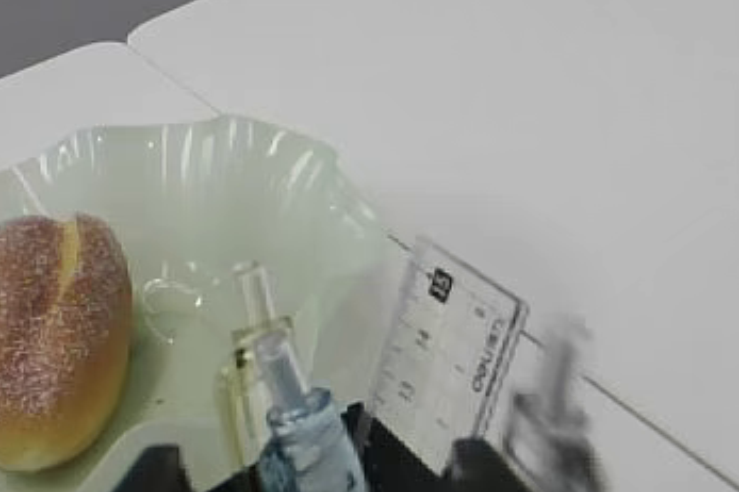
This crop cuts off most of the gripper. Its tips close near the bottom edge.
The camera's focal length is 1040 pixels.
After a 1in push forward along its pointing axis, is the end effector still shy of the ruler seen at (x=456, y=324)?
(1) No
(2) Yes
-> (2)
